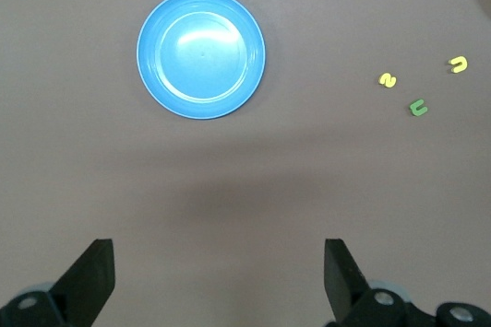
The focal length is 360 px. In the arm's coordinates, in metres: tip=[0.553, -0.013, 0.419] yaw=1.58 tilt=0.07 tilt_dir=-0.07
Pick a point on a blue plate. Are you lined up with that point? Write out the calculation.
Blue plate: at (199, 43)
Spot straight below the gripper: (238, 109)
Error right in the picture ≈ -0.058 m
Error up in the picture ≈ 0.106 m
Picture right, in the arm's axes = (cos(yaw), sin(yaw)) = (cos(1.58), sin(1.58)) = (-0.009, 1.000)
Picture up, in the arm's axes = (-sin(yaw), cos(yaw)) = (-1.000, -0.009)
Move = error right × picture right + error up × picture up = -0.058 × (-0.009, 1.000) + 0.106 × (-1.000, -0.009) = (-0.105, -0.059) m
New position = tip + move = (0.553, -0.013) + (-0.105, -0.059) = (0.448, -0.072) m
Length of the move = √((-0.105)² + (-0.059)²) = 0.120 m
Lined up (within 0.02 m)? 0.120 ≥ 0.02, so no
